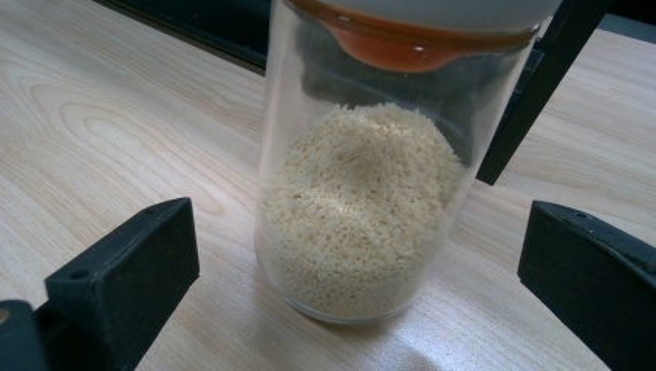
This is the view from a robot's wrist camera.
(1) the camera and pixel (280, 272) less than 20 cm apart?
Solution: yes
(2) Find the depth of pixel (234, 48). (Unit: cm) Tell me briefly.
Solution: 26.7 cm or so.
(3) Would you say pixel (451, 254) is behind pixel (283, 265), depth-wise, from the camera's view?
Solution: yes
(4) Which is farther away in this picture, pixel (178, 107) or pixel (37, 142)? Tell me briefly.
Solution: I'd go with pixel (178, 107).
